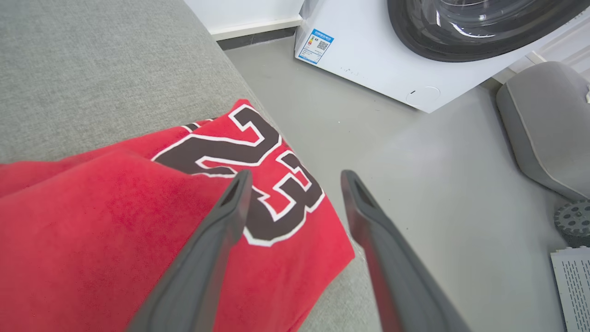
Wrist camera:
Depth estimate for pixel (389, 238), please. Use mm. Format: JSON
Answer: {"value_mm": 70}
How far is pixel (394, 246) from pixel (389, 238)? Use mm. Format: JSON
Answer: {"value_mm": 3}
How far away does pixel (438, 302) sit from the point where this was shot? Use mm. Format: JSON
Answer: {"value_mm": 53}
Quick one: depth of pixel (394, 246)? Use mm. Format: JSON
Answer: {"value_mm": 67}
